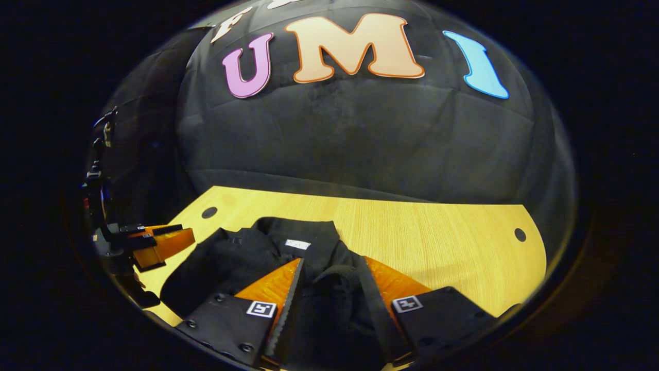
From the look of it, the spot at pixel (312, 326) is 14.3 centimetres from the camera.
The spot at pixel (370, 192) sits 49.0 centimetres from the camera.
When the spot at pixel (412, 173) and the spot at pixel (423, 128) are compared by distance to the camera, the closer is the spot at pixel (423, 128).
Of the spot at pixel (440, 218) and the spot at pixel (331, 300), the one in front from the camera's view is the spot at pixel (331, 300).
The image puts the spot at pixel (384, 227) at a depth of 28.5 centimetres.
